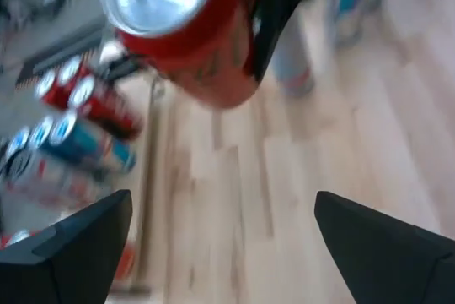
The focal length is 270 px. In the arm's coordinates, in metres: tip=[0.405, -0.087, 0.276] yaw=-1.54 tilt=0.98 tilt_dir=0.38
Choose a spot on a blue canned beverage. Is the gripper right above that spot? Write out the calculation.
Blue canned beverage: pixel (77, 138)
Where the gripper would land: (315, 281)
Offset right in the picture ≈ -0.268 m
Offset up in the picture ≈ 0.186 m
Picture right, in the arm's axes = (cos(yaw), sin(yaw)) = (cos(-1.54), sin(-1.54)) = (0.031, -1.000)
Picture up, in the arm's axes = (-sin(yaw), cos(yaw)) = (1.000, 0.031)
Move = offset right × picture right + offset up × picture up = -0.268 × (0.031, -1.000) + 0.186 × (1.000, 0.031) = (0.178, 0.274) m
Goal = tip + move = (0.405, -0.087) + (0.178, 0.274) = (0.583, 0.187) m
Length of the move = √(0.178² + 0.274²) = 0.327 m
Lined up (within 0.02 m)? 0.327 ≥ 0.02, so no
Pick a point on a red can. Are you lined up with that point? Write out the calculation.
Red can: pixel (99, 102)
Where the gripper would land: (315, 281)
Offset right in the picture ≈ -0.253 m
Offset up in the picture ≈ 0.255 m
Picture right, in the arm's axes = (cos(yaw), sin(yaw)) = (cos(-1.54), sin(-1.54)) = (0.031, -1.000)
Picture up, in the arm's axes = (-sin(yaw), cos(yaw)) = (1.000, 0.031)
Move = offset right × picture right + offset up × picture up = -0.253 × (0.031, -1.000) + 0.255 × (1.000, 0.031) = (0.247, 0.261) m
Goal = tip + move = (0.405, -0.087) + (0.247, 0.261) = (0.652, 0.174) m
Length of the move = √(0.247² + 0.261²) = 0.359 m
Lined up (within 0.02 m)? 0.359 ≥ 0.02, so no
